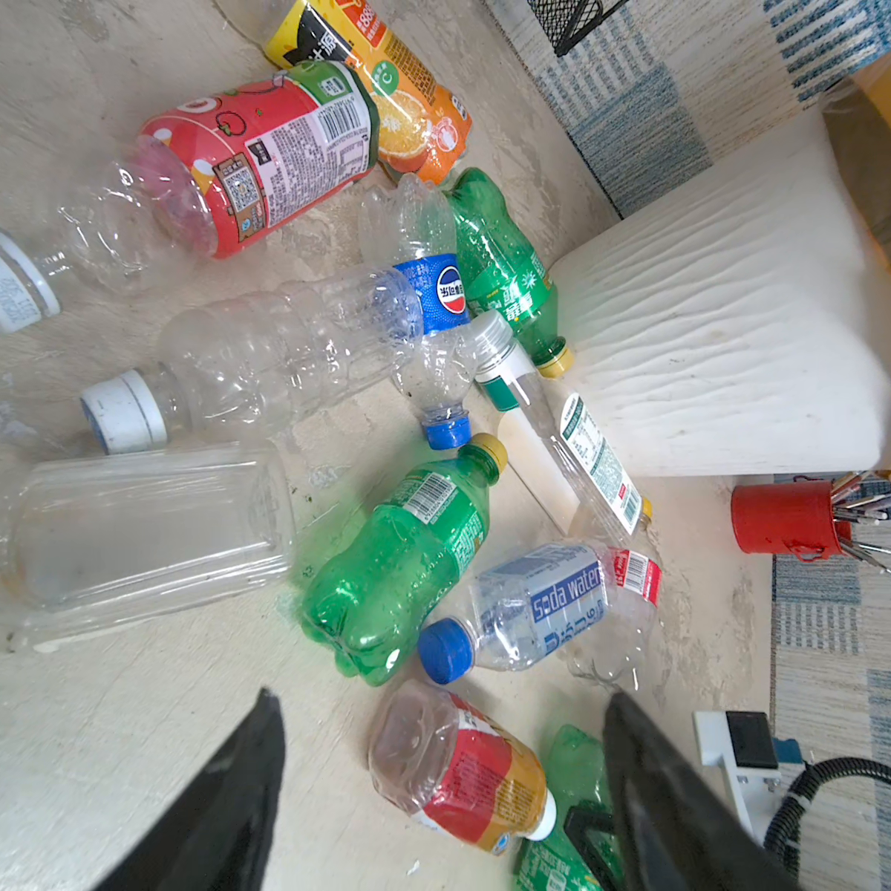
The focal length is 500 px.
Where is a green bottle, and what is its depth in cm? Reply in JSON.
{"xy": [379, 586], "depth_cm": 24.9}
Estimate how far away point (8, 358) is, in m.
0.208
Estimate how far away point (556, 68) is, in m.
0.528
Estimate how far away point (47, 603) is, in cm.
16.5
